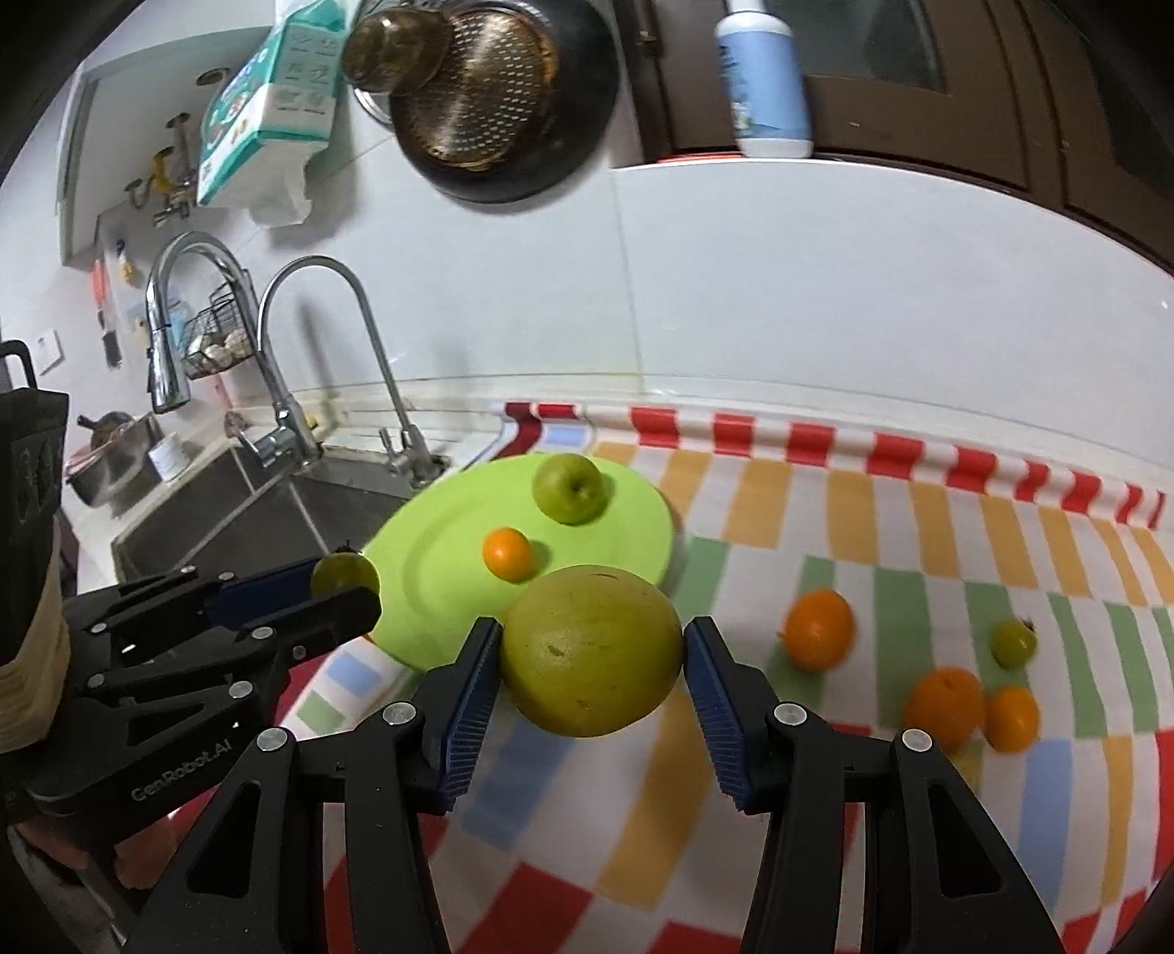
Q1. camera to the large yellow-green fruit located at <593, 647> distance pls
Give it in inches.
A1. Approx. 4.0 inches

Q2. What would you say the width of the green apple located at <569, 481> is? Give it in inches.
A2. Approx. 2.0 inches

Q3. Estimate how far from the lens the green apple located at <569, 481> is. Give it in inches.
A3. Approx. 12.0 inches

